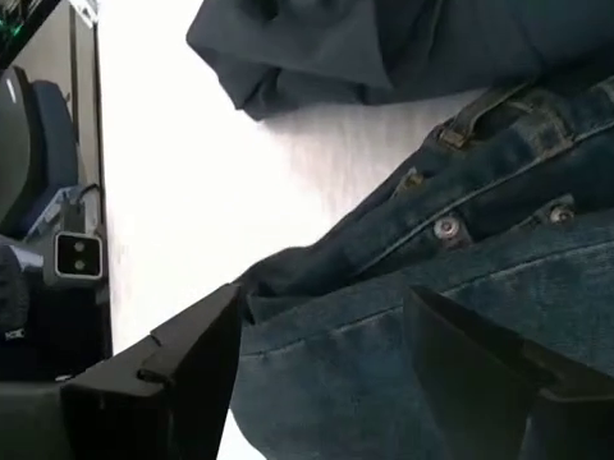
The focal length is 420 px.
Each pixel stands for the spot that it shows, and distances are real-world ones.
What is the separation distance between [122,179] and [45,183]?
96.6cm

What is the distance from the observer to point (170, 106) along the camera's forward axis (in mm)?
387

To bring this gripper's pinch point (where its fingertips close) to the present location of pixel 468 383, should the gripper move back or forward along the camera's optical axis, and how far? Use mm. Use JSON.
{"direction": "back", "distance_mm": 32}

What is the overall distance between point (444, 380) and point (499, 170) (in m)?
0.111

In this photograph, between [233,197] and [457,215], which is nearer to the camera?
[457,215]

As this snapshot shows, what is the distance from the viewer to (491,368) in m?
0.070

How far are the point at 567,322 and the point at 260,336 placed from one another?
113 millimetres

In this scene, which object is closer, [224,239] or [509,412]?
[509,412]

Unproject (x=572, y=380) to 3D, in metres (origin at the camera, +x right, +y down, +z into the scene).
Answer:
(0.039, 0.022, 0.063)

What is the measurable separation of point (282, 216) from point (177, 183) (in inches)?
4.99

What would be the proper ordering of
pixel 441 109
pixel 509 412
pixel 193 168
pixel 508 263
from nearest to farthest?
pixel 509 412
pixel 508 263
pixel 441 109
pixel 193 168

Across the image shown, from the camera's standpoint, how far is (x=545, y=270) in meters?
0.142

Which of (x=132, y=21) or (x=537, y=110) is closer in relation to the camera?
(x=537, y=110)

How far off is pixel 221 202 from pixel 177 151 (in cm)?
8.3

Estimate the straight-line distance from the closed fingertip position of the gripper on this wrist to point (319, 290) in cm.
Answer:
8.4

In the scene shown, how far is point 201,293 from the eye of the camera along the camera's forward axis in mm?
322

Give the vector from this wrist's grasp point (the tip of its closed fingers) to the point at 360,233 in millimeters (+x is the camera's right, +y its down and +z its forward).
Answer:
(20, -18, 77)

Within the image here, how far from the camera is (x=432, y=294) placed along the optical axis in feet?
0.324

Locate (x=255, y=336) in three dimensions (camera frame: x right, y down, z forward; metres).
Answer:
(-0.022, 0.046, 0.176)

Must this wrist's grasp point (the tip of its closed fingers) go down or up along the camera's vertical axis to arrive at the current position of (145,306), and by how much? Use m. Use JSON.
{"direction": "down", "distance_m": 0.049}

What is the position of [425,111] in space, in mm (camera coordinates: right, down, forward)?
(67, -68, 242)

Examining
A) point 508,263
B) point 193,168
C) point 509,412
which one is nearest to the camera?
point 509,412

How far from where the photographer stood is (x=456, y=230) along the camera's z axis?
175 millimetres

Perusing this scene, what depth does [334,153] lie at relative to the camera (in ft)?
0.894

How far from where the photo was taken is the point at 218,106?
0.348m

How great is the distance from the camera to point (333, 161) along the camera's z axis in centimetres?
27.2

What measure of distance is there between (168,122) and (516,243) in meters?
0.333
